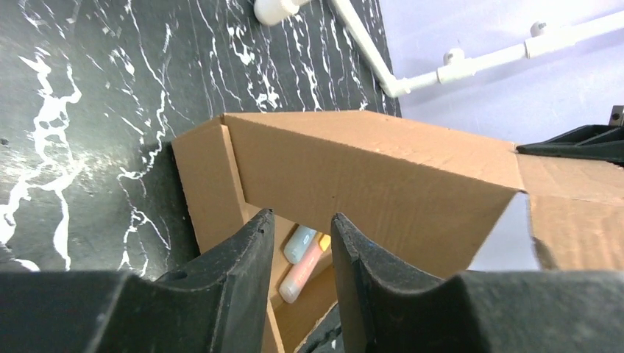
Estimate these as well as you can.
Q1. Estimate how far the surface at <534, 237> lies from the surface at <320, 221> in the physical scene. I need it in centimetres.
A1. 11.1 centimeters

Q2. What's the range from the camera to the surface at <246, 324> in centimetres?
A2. 8.4 centimeters

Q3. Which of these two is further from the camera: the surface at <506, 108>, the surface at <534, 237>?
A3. the surface at <506, 108>

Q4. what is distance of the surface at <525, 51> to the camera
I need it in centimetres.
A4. 55.5 centimeters

